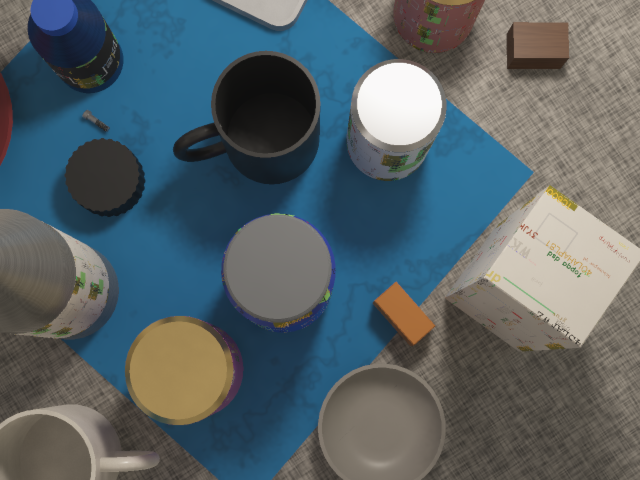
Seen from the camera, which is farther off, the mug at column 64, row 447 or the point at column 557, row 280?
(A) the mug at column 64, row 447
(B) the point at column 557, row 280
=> A
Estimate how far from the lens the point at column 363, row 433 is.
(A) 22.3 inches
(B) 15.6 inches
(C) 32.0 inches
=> C
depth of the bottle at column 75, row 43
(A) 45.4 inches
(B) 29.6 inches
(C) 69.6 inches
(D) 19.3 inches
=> B
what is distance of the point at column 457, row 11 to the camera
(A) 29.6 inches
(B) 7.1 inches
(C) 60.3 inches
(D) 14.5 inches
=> A
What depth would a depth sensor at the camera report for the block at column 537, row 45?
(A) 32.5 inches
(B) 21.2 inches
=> A
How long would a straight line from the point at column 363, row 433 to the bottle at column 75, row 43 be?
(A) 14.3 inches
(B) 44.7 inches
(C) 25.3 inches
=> A
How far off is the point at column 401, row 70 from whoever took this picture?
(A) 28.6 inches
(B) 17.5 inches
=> A
